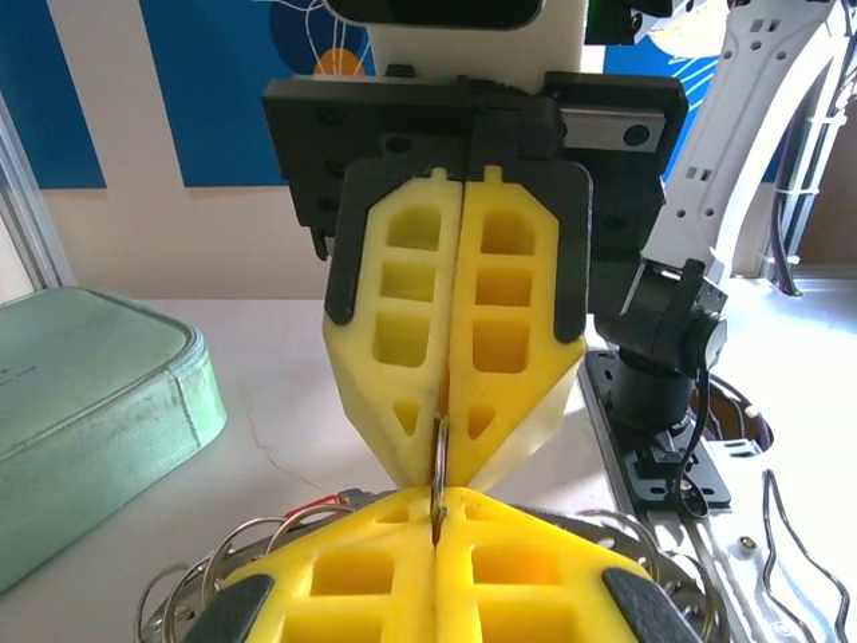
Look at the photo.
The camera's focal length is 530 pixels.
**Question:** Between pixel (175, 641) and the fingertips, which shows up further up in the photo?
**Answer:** The fingertips.

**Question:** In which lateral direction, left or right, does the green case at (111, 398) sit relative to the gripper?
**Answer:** Left.

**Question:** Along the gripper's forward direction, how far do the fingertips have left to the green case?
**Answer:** 23.7 centimetres.

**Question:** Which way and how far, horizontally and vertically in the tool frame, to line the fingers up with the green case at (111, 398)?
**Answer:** Left: 22.7 centimetres, down: 13.7 centimetres.

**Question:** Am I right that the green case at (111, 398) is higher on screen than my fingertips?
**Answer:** Yes.

